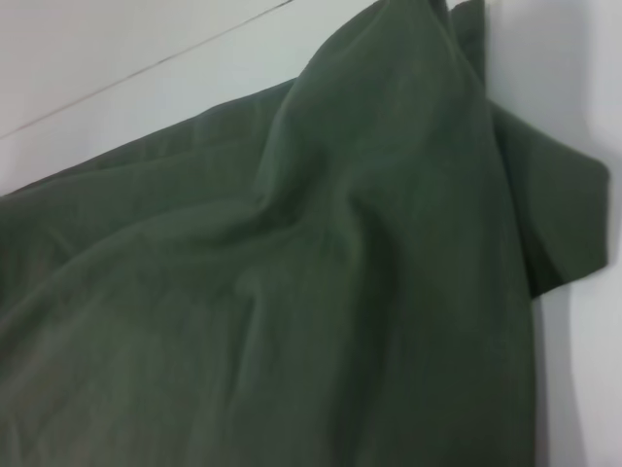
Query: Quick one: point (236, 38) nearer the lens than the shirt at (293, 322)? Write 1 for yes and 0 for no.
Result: 0
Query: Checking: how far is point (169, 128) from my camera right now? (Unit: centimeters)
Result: It's about 39.2 cm away.
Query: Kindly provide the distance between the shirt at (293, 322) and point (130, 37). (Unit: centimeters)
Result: ~31.6 cm
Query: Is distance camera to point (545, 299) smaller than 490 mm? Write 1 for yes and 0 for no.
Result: 1
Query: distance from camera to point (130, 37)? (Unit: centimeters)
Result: The camera is 47.5 cm from point (130, 37).
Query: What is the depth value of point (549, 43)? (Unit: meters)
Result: Roughly 0.257 m.
